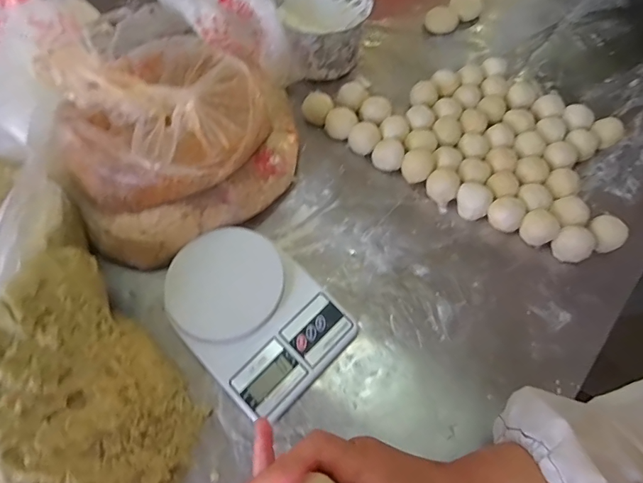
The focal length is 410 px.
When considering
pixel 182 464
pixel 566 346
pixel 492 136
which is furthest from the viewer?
pixel 492 136

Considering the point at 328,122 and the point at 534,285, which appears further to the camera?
the point at 328,122

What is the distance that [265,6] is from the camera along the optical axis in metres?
0.566

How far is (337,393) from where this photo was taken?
1.465ft

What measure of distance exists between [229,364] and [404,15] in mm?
690

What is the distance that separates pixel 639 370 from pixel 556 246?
1.506 ft

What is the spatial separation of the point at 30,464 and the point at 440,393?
1.258 feet

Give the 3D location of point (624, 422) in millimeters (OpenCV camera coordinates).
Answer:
(226, 135, 303)

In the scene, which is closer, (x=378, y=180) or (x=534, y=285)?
(x=534, y=285)

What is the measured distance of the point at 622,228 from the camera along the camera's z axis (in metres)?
0.483

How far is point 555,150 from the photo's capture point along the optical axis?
0.543m

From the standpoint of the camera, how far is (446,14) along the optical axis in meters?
0.709

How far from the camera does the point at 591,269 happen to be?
494 mm

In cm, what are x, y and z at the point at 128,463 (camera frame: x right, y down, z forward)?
(-18.1, 20.9, 38.2)

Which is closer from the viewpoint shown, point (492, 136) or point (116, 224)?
point (116, 224)

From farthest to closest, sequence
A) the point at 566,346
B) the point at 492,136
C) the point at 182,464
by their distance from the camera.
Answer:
the point at 492,136 > the point at 566,346 > the point at 182,464

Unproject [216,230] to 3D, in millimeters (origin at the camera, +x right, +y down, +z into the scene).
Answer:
(-128, -13, 497)

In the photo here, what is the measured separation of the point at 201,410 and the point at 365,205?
12.72 inches

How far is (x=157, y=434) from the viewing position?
0.413 metres

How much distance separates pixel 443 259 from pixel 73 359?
422 millimetres

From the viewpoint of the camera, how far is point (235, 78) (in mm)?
464

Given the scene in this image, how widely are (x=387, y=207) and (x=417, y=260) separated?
3.31 inches

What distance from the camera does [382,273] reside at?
511 mm
